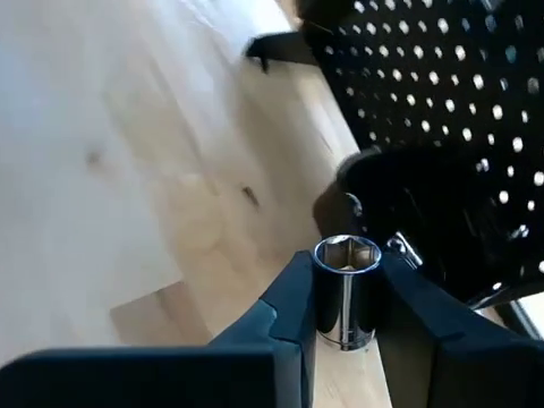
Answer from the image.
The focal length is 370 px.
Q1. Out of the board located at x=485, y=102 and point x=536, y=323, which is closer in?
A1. The board located at x=485, y=102.

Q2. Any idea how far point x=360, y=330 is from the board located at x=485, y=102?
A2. 0.212m.

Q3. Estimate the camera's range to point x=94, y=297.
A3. 0.201m.

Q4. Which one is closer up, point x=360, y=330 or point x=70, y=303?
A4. Point x=360, y=330.

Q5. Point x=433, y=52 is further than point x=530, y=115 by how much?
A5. 0.050m.

